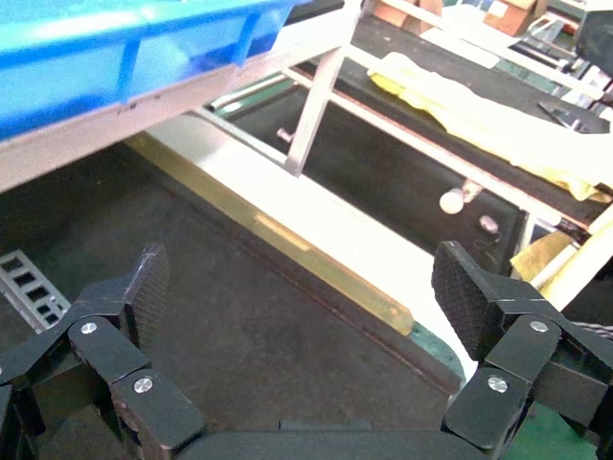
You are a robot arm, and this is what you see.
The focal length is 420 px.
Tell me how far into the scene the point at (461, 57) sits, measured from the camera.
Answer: 149.4 cm
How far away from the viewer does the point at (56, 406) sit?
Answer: 9.5 cm
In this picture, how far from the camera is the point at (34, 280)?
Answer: 34.2 cm
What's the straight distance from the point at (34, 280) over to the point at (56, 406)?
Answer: 30.3 cm
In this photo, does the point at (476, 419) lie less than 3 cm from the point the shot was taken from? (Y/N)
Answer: N
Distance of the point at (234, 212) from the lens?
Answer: 51.2 cm
